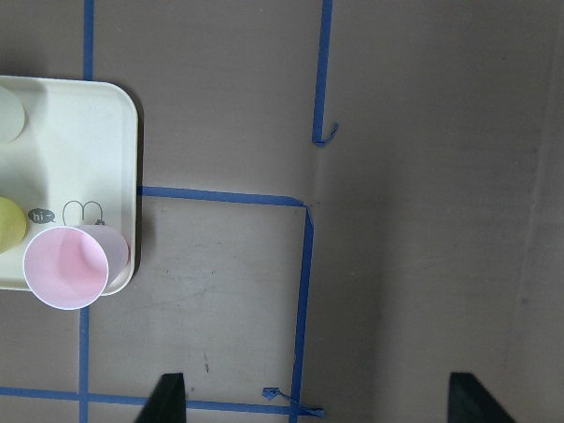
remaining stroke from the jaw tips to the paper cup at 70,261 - 281 mm
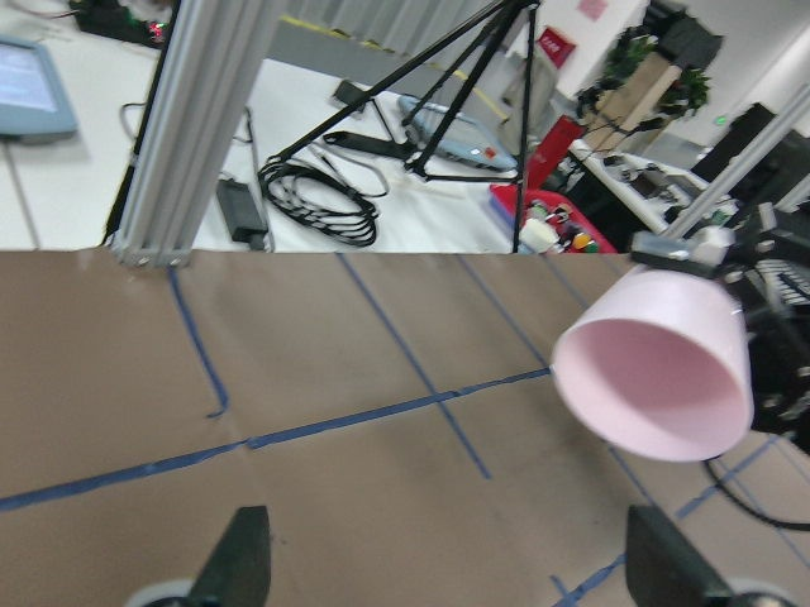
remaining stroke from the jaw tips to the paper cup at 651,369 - 127 mm
